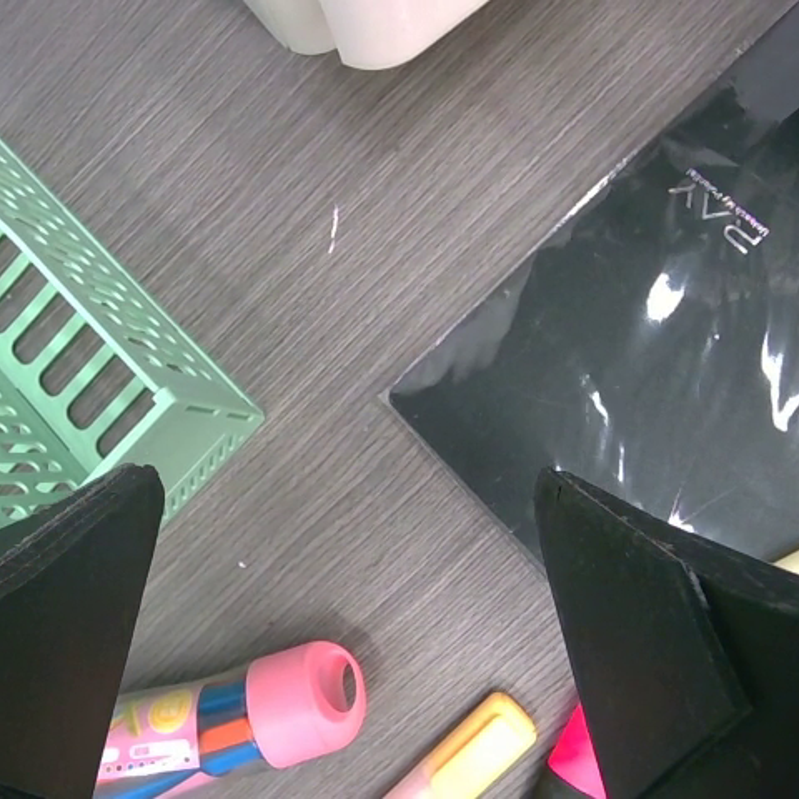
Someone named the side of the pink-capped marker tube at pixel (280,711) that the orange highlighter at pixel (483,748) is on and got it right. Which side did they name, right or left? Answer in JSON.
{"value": "right"}

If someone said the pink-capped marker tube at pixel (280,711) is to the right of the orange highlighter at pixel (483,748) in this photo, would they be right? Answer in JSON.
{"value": "no"}

